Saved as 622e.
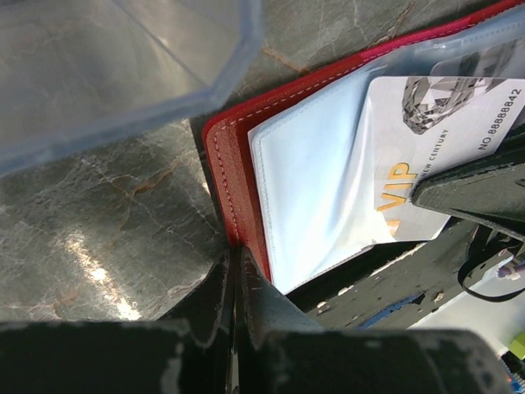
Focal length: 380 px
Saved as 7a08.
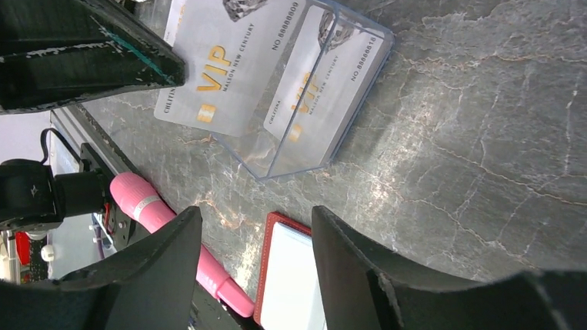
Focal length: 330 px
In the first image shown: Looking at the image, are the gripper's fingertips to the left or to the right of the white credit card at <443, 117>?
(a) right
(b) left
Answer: (b) left
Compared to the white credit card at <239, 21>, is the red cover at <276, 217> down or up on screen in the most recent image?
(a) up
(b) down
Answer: (b) down
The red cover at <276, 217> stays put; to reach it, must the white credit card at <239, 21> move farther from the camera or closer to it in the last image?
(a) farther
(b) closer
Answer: (a) farther
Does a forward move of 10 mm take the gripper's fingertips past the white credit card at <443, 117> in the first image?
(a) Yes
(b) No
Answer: (b) No
